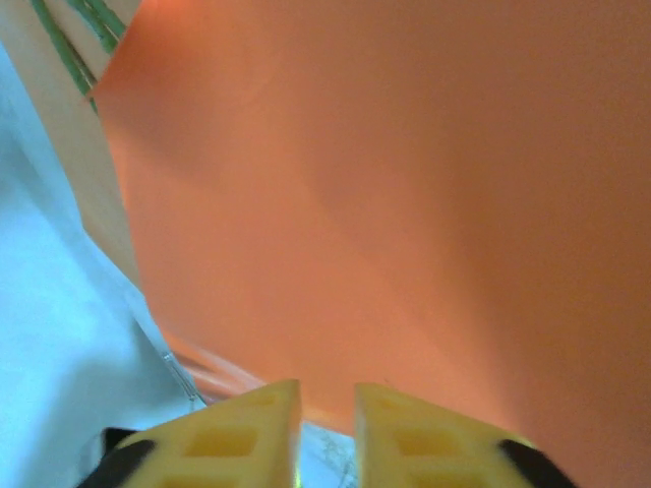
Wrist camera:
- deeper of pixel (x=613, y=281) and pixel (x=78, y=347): Pixel (x=78, y=347)
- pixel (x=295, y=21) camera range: 10 cm
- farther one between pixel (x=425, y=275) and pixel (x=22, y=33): Pixel (x=22, y=33)
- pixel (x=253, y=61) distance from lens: 11 cm
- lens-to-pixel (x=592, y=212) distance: 7 cm
